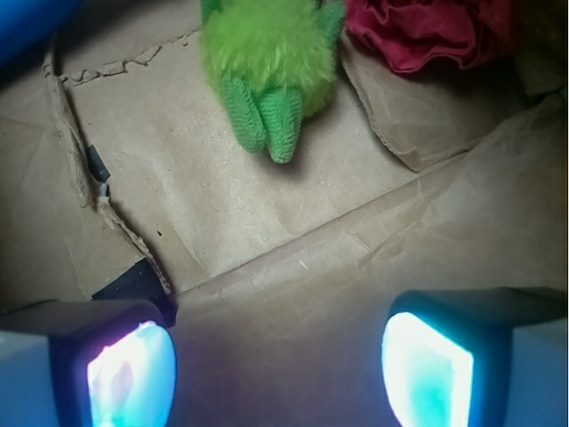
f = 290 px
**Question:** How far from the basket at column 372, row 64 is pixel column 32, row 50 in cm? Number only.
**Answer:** Not visible

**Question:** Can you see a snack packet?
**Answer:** No

**Question:** Estimate how far from the lens pixel column 502, row 197 is. Give it in cm. Number only.
**Answer:** 10.3

**Question:** Say how far pixel column 279, row 28 is from the plush toy at column 267, row 68. Give it in cm. Number only.
**Answer:** 1.2

